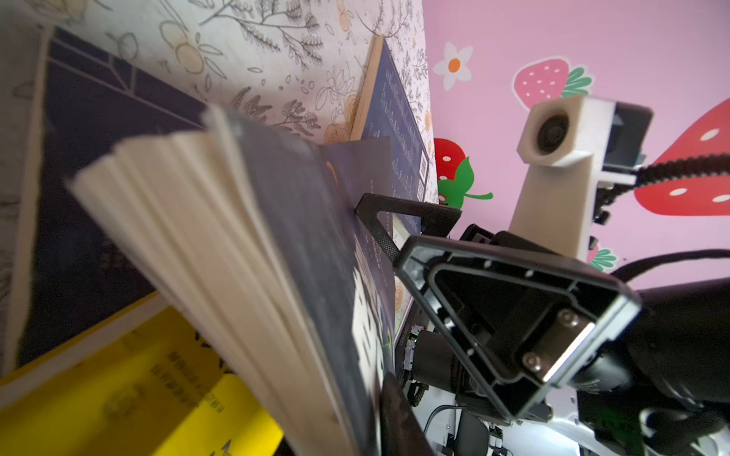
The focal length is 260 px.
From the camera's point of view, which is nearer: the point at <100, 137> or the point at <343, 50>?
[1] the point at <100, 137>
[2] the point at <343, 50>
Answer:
[1] the point at <100, 137>
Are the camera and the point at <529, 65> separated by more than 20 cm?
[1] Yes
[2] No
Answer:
[1] Yes
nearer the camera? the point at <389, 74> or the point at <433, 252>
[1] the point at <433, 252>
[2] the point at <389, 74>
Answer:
[1] the point at <433, 252>
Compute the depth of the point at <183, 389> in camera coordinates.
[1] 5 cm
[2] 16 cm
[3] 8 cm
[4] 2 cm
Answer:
[3] 8 cm
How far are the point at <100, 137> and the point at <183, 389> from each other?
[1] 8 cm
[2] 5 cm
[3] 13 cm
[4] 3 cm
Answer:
[1] 8 cm
